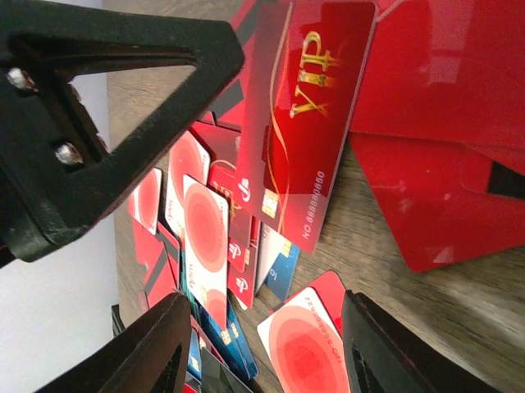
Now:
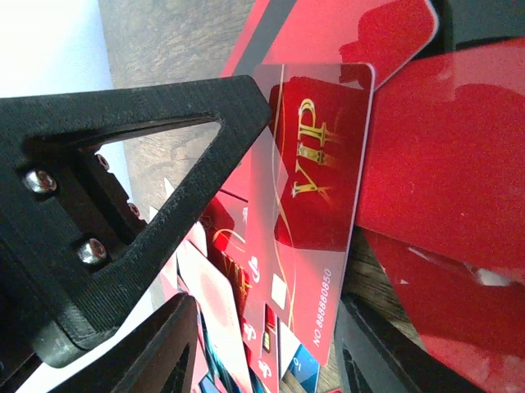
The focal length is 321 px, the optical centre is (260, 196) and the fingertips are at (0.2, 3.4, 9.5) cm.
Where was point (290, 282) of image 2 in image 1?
[282, 191]
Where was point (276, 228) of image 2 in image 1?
[271, 147]
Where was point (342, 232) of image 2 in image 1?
[337, 140]
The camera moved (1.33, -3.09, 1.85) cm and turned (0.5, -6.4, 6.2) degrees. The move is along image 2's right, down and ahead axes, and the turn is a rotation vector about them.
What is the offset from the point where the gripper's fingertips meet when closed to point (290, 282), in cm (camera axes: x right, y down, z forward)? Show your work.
In image 1: (282, 191)
Lens distortion: small
Corrected for the turn = (282, 191) rotated by (-0.5, 6.4, -6.2) degrees = (318, 189)
Parallax in y = 189 − 282 = -93 px
Pixels from centre = 189 − 196 = -7 px
Depth = (focal length × move down − pixels from centre × move ahead) ÷ parallax = (321 × (-3.09) − (-7) × 1.85) ÷ (-93) = (-991.89 − (-12.95)) ÷ (-93) = -978.94 ÷ (-93) = 10.5 cm
Right of the camera = (x − centre x) × depth ÷ focal length = (290 − 260) × 10.5 ÷ 321 = 1.0 cm
Down from the camera = (y − centre y) × depth ÷ focal length = (282 − 196) × 10.5 ÷ 321 = 2.8 cm
From the fingertips = (right, down, depth) − fingertips = (1.0, 2.8, 10.5) − (0.2, 3.4, 9.5) = (0.8, -0.6, 1.0) cm
Between the fingers? maybe
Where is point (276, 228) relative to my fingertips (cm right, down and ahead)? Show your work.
In image 1: (271, 147)
Lens distortion: small
Corrected for the turn = (271, 147) rotated by (-0.5, 6.4, -6.2) degrees = (302, 147)
Parallax in y = 147 − 228 = -81 px
Pixels from centre = 147 − 196 = -49 px
Depth = (focal length × move down − pixels from centre × move ahead) ÷ parallax = (321 × (-3.09) − (-49) × 1.85) ÷ (-81) = (-991.89 − (-90.65)) ÷ (-81) = -901.24 ÷ (-81) = 11.1 cm
Right of the camera = (x − centre x) × depth ÷ focal length = (276 − 260) × 11.1 ÷ 321 = 0.6 cm
Down from the camera = (y − centre y) × depth ÷ focal length = (228 − 196) × 11.1 ÷ 321 = 1.1 cm
From the fingertips = (right, down, depth) − fingertips = (0.6, 1.1, 11.1) − (0.2, 3.4, 9.5) = (0.4, -2.3, 1.6) cm
Between the fingers? no
